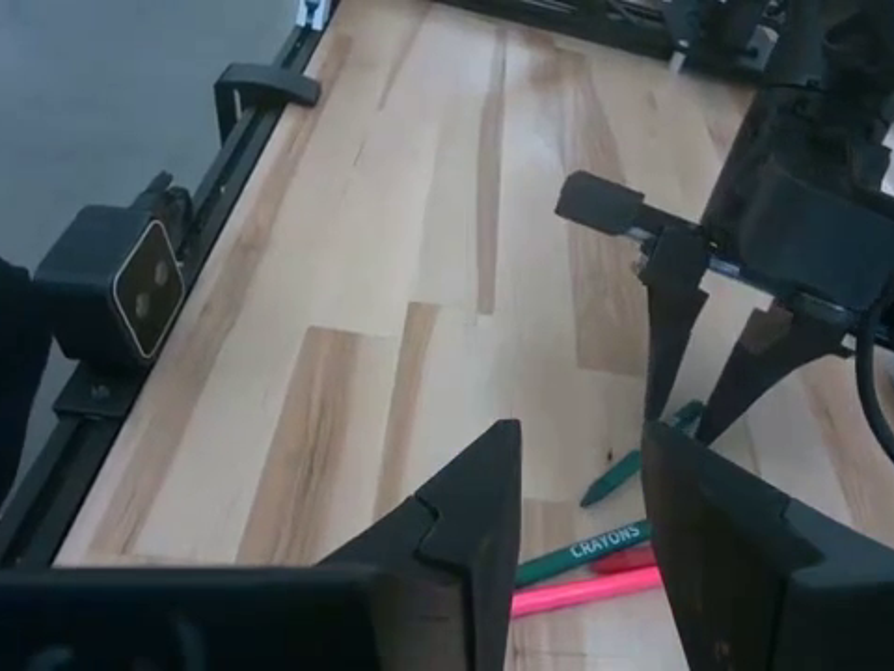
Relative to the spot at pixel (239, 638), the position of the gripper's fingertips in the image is higher.
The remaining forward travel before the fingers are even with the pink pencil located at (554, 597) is 0.080m.
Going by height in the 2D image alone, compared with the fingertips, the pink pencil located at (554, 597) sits lower.
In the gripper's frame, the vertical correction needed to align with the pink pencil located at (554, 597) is 0.111m down.
